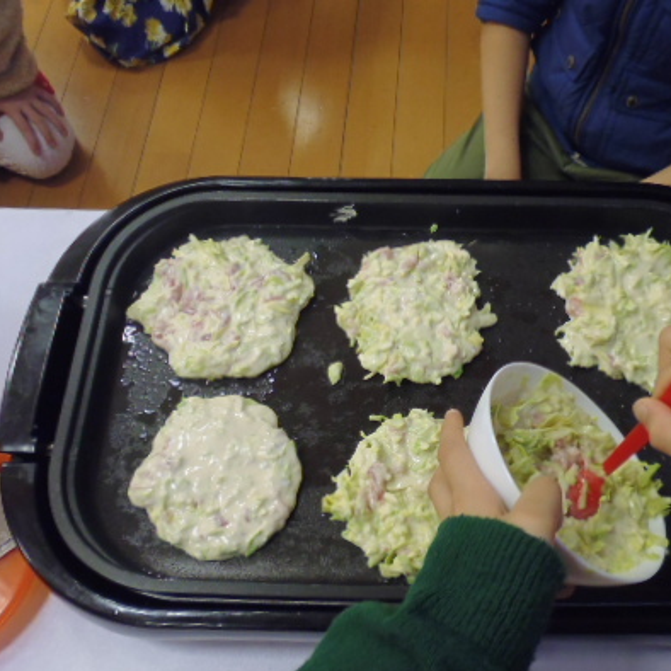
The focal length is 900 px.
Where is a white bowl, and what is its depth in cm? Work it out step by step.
Location: (510, 489)
Endpoints: (489, 380), (622, 583)
Size in pixels = √((622 − 489)² + (583 − 380)²) = 243 px
Real size ≈ 13.6 cm
Depth = focal length × real size / size in pixels = 900 × 13.6 / 243 = 50.4 cm
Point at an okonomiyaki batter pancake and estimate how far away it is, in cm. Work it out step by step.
Location: (223, 307)
Endpoints: (130, 317), (314, 292)
Size in pixels = √((314 − 130)² + (317 − 292)²) = 186 px
Real size ≈ 13.1 cm
Depth = focal length × real size / size in pixels = 900 × 13.1 / 186 = 63.4 cm
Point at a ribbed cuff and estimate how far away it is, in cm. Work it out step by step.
Location: (489, 586)
Endpoints: (430, 550), (547, 622)
Size in pixels = √((547 − 430)² + (622 − 550)²) = 137 px
Real size ≈ 6.5 cm
Depth = focal length × real size / size in pixels = 900 × 6.5 / 137 = 42.7 cm
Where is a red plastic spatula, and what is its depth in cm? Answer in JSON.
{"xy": [629, 447], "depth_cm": 50.8}
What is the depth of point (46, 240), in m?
0.662
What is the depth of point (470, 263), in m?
0.644
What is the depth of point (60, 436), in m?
0.561
